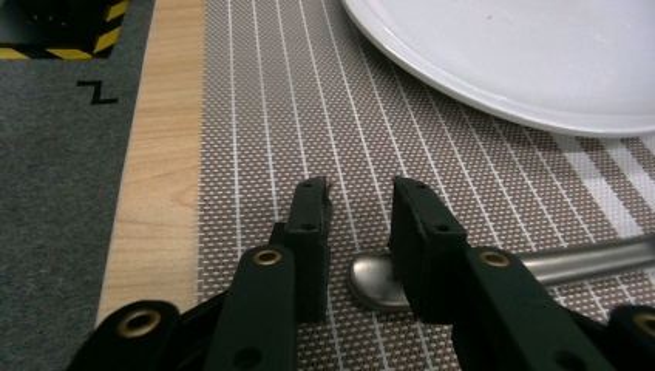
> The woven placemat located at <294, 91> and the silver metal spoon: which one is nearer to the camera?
silver metal spoon
